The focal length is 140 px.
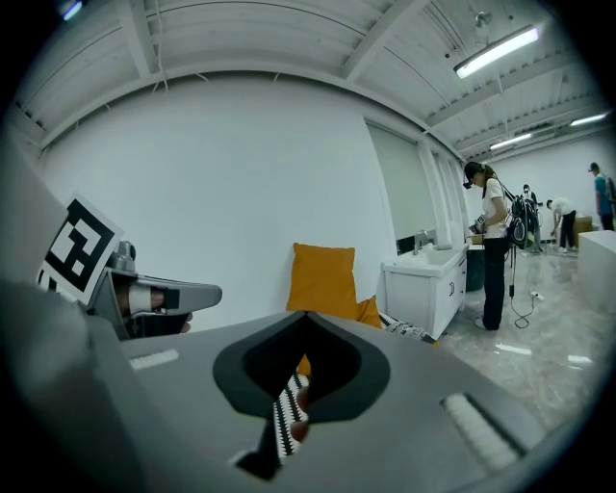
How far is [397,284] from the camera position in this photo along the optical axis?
3.618 feet

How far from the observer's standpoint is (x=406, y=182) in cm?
175.9

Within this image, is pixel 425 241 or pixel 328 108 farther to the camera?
pixel 425 241

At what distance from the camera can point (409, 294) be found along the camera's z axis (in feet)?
3.27

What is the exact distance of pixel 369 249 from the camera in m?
1.18

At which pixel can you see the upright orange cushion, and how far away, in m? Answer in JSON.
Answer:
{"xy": [322, 280], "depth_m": 0.768}

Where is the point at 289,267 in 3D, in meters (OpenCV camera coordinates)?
(-0.121, 0.161, 0.928)

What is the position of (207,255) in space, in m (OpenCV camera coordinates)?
(-0.586, 0.079, 0.751)

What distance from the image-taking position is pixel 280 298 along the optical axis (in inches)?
35.27

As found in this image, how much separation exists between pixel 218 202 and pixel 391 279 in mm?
1435

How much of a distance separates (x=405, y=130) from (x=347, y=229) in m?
2.17

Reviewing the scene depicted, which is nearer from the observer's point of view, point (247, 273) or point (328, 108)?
point (247, 273)

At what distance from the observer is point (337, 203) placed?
1080 mm

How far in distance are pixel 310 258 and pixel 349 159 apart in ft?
3.12

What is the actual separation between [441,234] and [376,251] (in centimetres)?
198.7

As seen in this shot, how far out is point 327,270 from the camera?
79.9 cm

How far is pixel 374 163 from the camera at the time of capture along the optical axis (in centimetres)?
127.1

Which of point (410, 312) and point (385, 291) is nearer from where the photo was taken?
point (410, 312)
